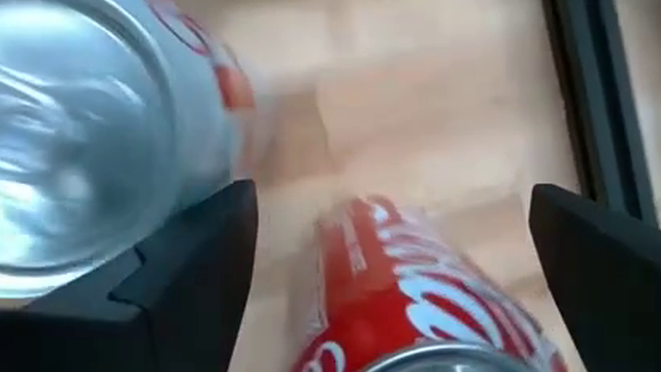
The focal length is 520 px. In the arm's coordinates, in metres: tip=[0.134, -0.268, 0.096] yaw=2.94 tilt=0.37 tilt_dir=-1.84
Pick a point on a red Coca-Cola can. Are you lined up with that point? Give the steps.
Red Coca-Cola can: at (409, 329)
Spot straight below the gripper: (377, 160)
Error right in the picture: about -0.002 m
Error up in the picture: about -0.021 m
Picture right, in the arm's axes = (cos(yaw), sin(yaw)) = (cos(2.94), sin(2.94)) = (-0.980, 0.200)
Picture up, in the arm's axes = (-sin(yaw), cos(yaw)) = (-0.200, -0.980)
Move = error right * picture right + error up * picture up = -0.002 * (-0.980, 0.200) + (-0.021) * (-0.200, -0.980) = (0.006, 0.020) m
Goal = tip + move = (0.134, -0.268) + (0.006, 0.020) = (0.140, -0.248) m
Distance to move = sqrt(0.006^2 + 0.020^2) = 0.021 m
Lined up (within 0.02 m)? 0.021 >= 0.02, so no
